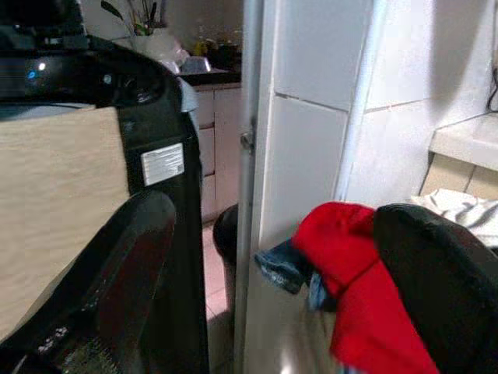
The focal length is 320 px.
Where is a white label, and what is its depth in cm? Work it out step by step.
Pixel: (162, 162)
Edge pixels: (159, 149), (167, 178)
Size in pixels = √((167 − 159)² + (178 − 149)²) = 30 px
Physical size ≈ 4.1 cm
Distance from the camera = focal length × physical size / size in pixels = 320 × 4.1 / 30 = 43.7 cm
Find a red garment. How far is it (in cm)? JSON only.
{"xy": [351, 272], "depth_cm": 23.8}
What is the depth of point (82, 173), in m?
0.34
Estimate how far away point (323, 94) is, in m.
0.33
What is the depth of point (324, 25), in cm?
30.5
